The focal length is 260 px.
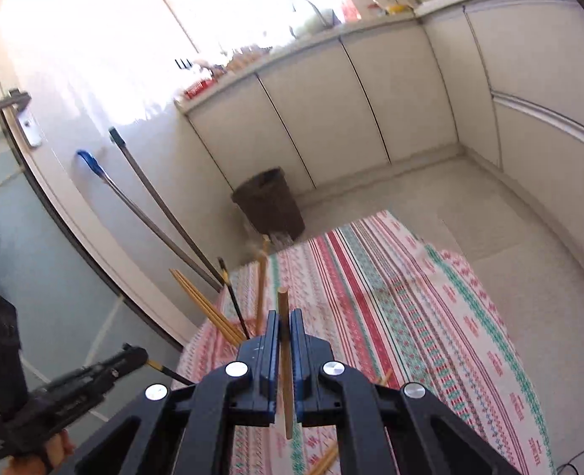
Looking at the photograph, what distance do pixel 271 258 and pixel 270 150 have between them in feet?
2.37

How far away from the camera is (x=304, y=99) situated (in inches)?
40.76

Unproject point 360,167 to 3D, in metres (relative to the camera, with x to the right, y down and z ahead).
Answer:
(0.337, -0.345, 1.212)

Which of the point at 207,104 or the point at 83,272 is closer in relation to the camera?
the point at 83,272

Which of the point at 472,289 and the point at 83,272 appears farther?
the point at 83,272

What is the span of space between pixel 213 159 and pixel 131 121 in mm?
522

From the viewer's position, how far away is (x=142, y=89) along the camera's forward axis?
838 mm

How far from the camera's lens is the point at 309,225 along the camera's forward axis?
1.22 m

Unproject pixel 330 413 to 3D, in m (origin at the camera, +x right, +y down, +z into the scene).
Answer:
(0.012, 0.051, 0.062)

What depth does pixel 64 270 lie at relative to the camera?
1.139 ft

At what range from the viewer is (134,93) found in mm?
782

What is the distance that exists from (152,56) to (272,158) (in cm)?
86.9

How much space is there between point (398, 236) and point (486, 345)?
0.29 meters

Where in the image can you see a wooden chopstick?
[285, 381]

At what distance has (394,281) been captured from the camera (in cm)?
40.8

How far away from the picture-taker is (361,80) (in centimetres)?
95.6

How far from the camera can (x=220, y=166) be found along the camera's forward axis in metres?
1.25

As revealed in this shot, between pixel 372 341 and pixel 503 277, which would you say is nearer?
pixel 372 341
